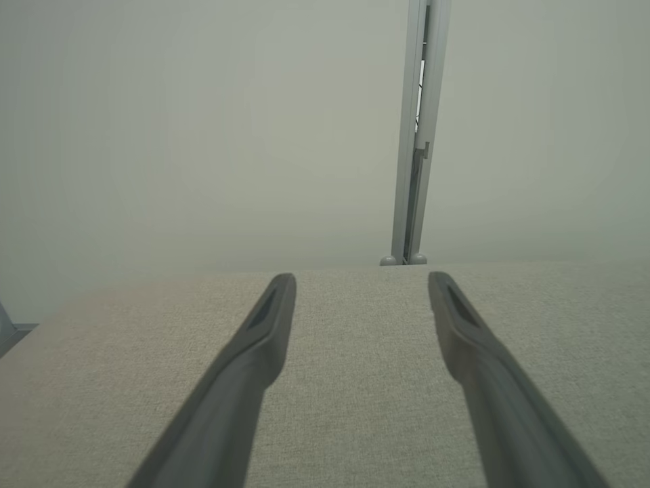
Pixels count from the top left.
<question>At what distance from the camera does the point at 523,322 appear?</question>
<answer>34.6cm</answer>
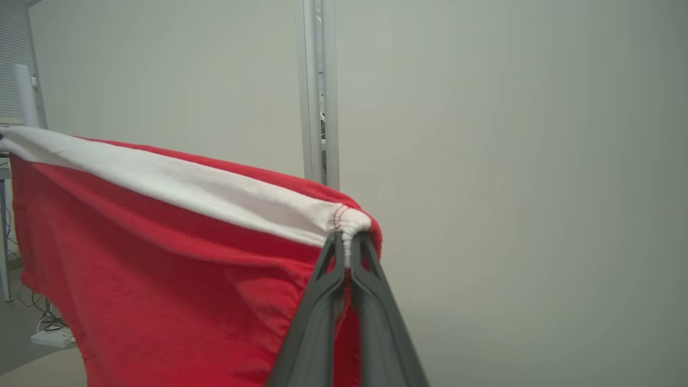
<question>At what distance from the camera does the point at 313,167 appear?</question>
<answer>58.2cm</answer>
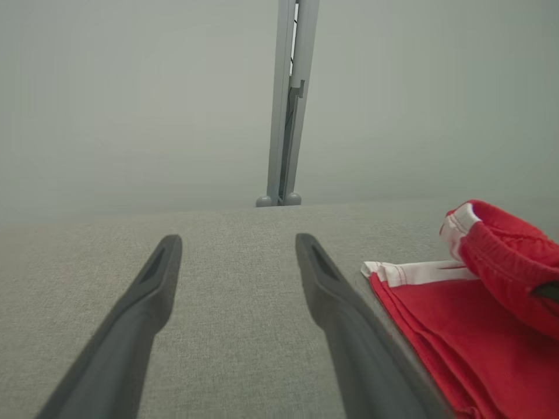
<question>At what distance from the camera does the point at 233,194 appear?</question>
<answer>71.1cm</answer>
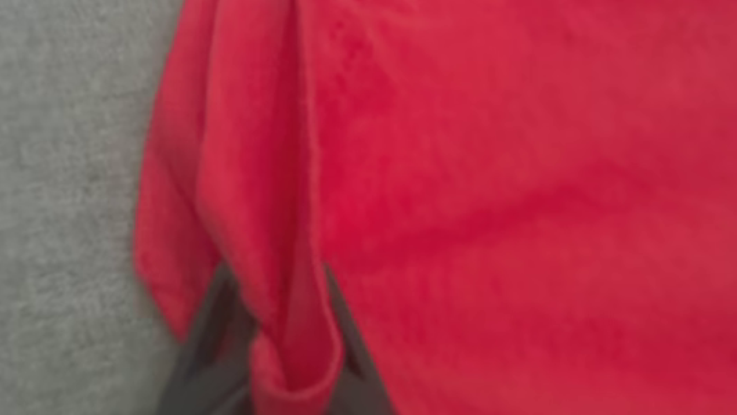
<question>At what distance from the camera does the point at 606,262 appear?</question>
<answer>11.6cm</answer>
